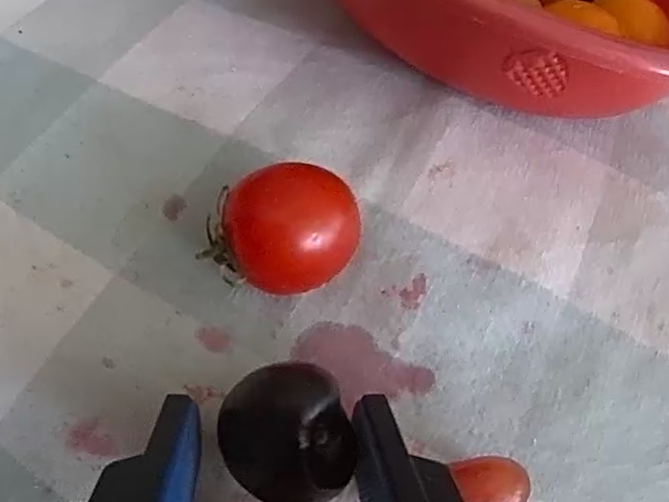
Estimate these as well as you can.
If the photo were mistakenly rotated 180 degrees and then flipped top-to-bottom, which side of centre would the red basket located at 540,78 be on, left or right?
left

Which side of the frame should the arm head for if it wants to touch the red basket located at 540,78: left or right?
right

